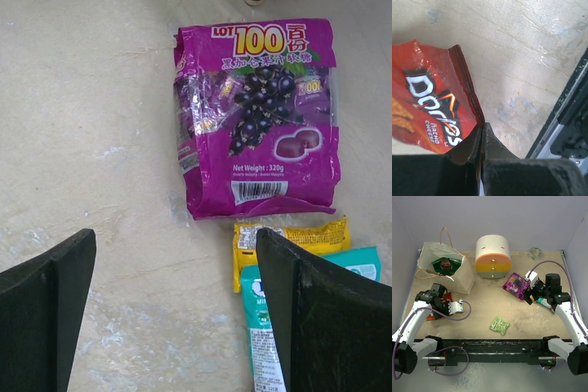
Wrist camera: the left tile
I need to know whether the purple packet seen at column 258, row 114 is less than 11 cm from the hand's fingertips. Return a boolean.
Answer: False
